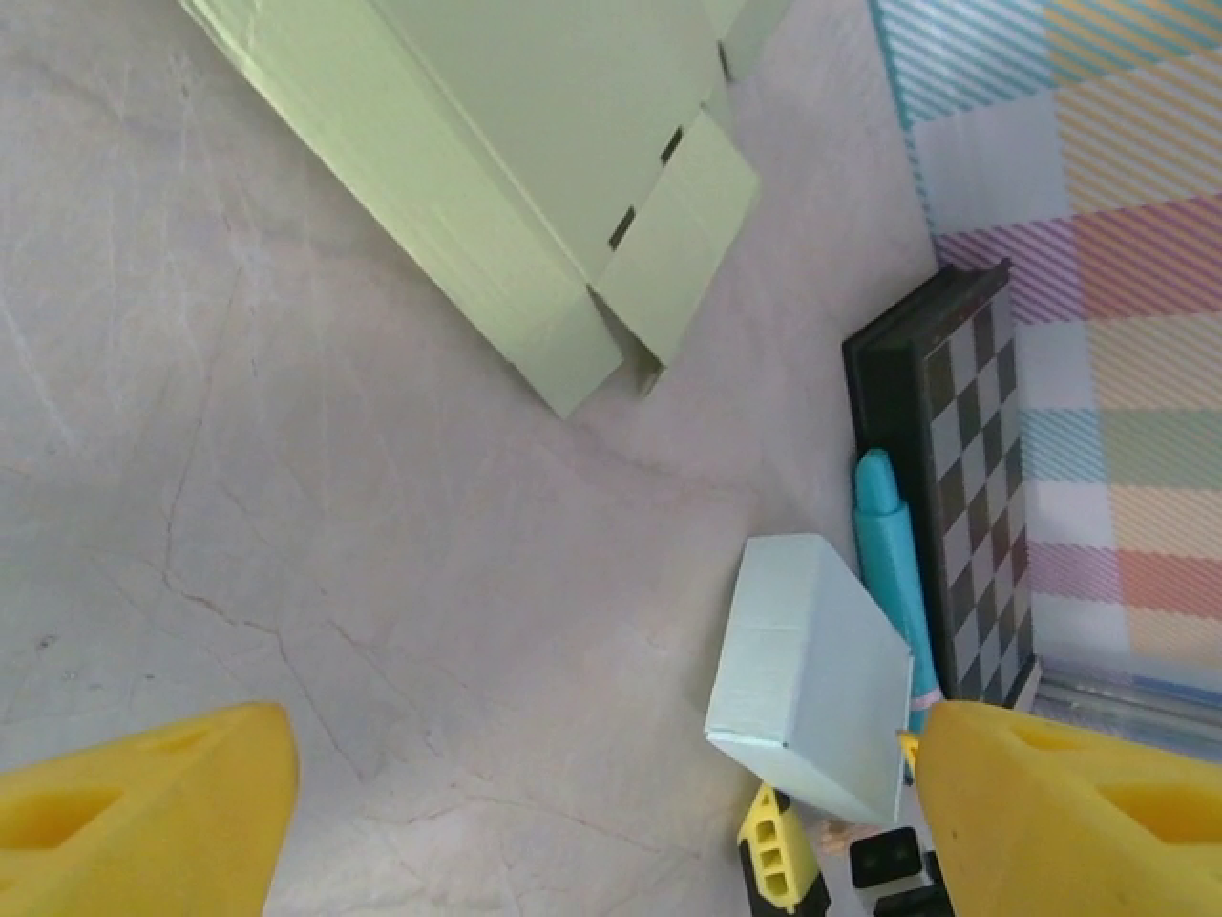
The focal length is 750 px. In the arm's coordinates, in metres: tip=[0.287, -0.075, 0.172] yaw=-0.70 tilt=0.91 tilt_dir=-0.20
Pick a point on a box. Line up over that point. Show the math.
Box: at (812, 669)
Where the gripper would land: (164, 571)
Error right in the image ≈ 0.247 m
Error up in the image ≈ -0.077 m
Image right, in the arm's axes = (cos(yaw), sin(yaw)) = (cos(-0.70), sin(-0.70)) = (0.765, -0.644)
Image up, in the arm's axes = (-sin(yaw), cos(yaw)) = (0.644, 0.765)
Move = error right × image right + error up × image up = 0.247 × (0.765, -0.644) + (-0.077) × (0.644, 0.765) = (0.139, -0.218) m
Goal = tip + move = (0.287, -0.075) + (0.139, -0.218) = (0.426, -0.293) m
Length of the move = √(0.139² + (-0.218)²) = 0.259 m
Already lined up (within 0.02 m)? 0.259 ≥ 0.02, so no
